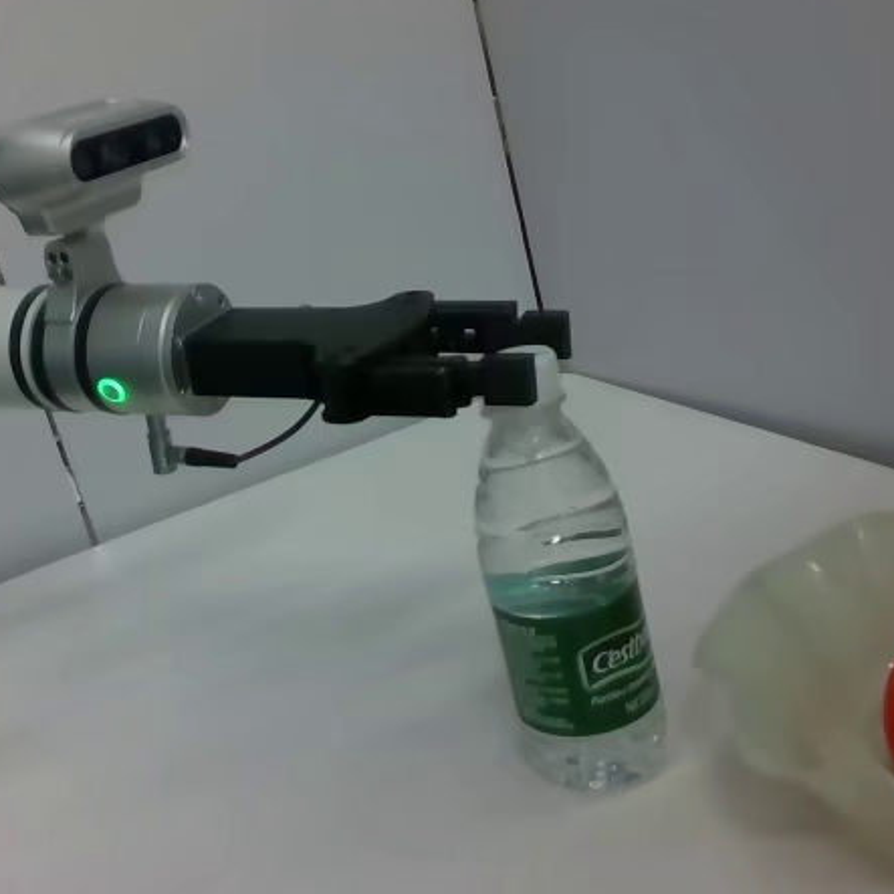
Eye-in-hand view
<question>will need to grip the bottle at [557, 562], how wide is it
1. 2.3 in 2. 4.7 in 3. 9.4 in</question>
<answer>1.</answer>
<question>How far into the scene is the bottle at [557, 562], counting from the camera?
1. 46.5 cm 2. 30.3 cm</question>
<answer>1.</answer>
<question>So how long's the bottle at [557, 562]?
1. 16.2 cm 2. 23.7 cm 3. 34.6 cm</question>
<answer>1.</answer>
